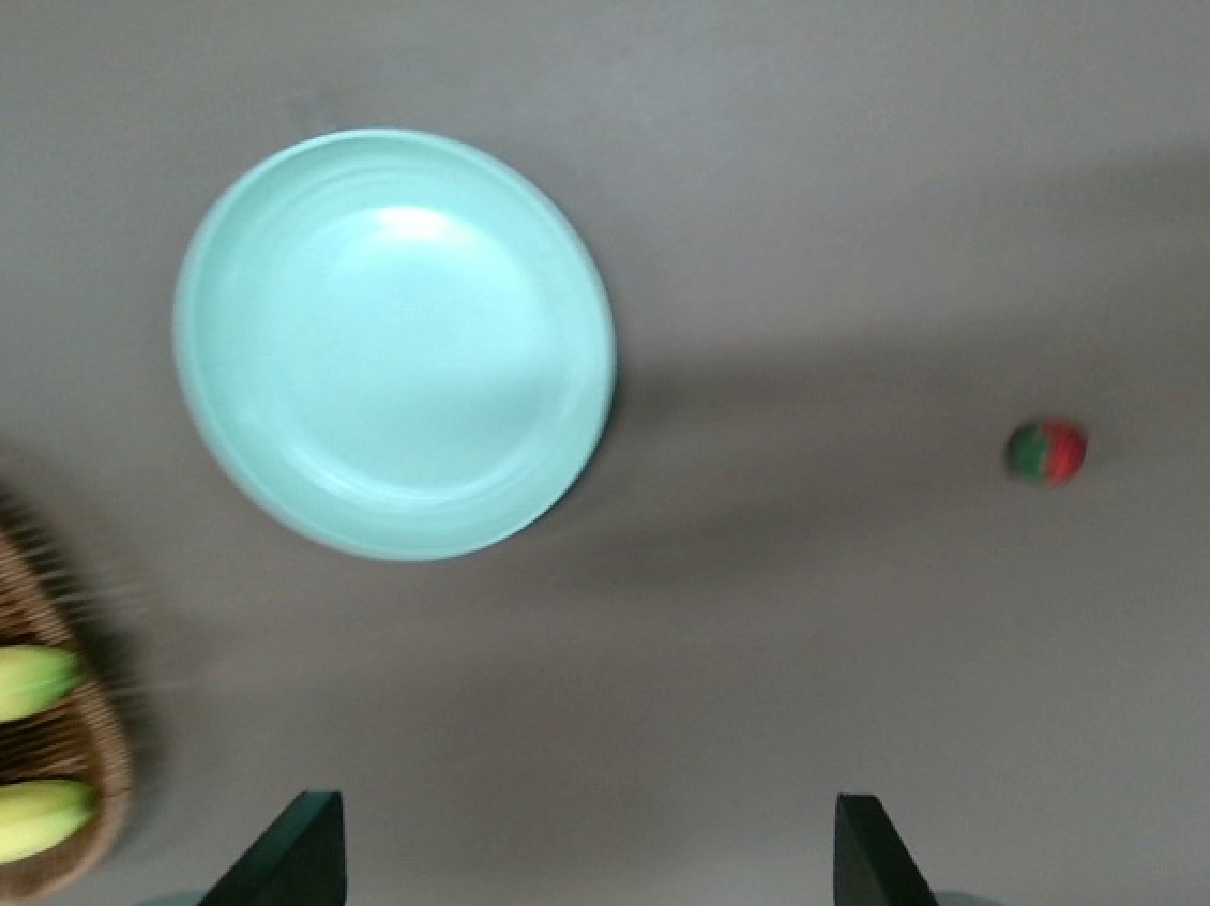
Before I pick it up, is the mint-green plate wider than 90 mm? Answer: Yes.
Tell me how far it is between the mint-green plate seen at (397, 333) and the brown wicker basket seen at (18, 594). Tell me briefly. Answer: 251 mm or so.
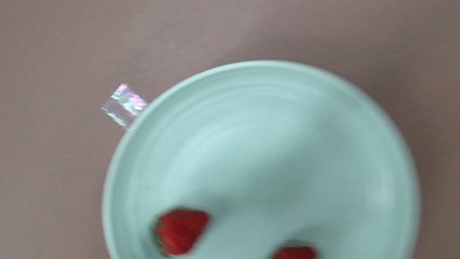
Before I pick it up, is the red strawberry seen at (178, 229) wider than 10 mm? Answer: Yes.
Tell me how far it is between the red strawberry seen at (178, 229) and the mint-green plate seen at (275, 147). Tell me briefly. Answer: 81 mm or so.
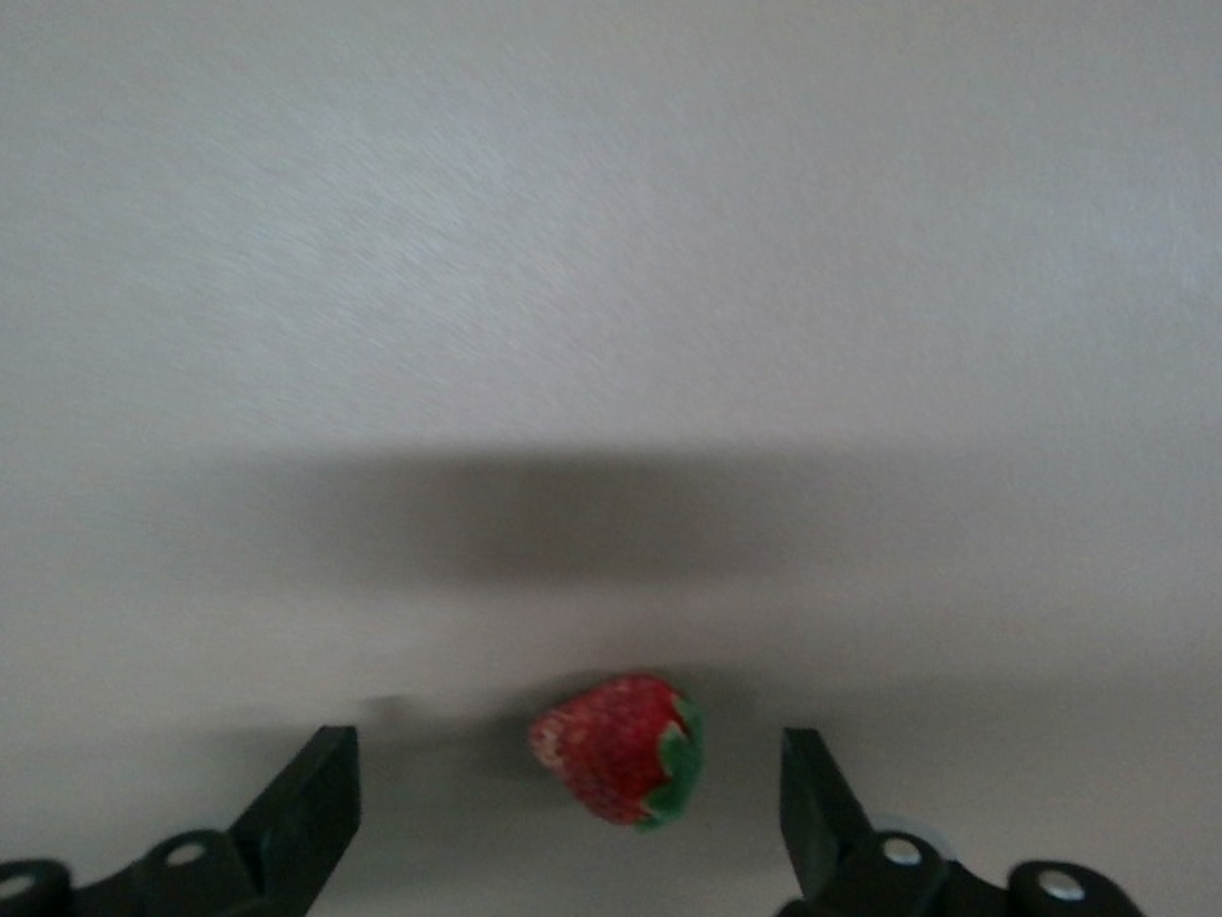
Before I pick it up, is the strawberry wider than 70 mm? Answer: No.
